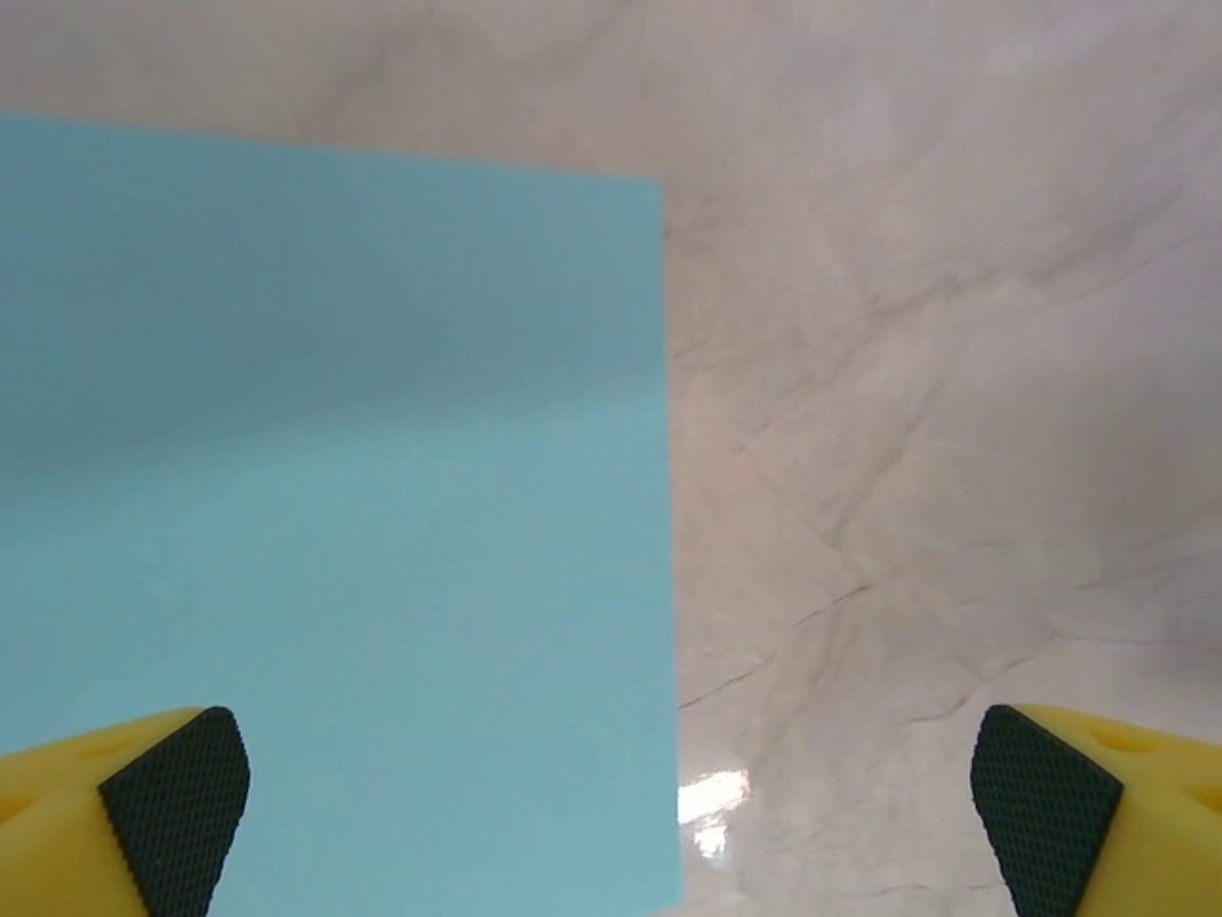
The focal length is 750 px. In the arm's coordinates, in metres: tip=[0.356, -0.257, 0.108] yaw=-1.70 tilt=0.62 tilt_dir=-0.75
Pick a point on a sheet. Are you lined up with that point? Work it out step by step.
Sheet: at (325, 516)
Going straight down, the gripper lands at: (456, 625)
Offset right in the picture ≈ -0.029 m
Offset up in the picture ≈ 0.026 m
Picture right, in the arm's axes = (cos(yaw), sin(yaw)) = (cos(-1.70), sin(-1.70)) = (-0.129, -0.992)
Picture up, in the arm's axes = (-sin(yaw), cos(yaw)) = (0.992, -0.129)
Move = offset right × picture right + offset up × picture up = -0.029 × (-0.129, -0.992) + 0.026 × (0.992, -0.129) = (0.030, 0.025) m
Target = tip + move = (0.356, -0.257) + (0.030, 0.025) = (0.386, -0.232) m
Distance to move = √(0.030² + 0.025²) = 0.039 m
Lined up (within 0.02 m)? 0.039 ≥ 0.02, so no
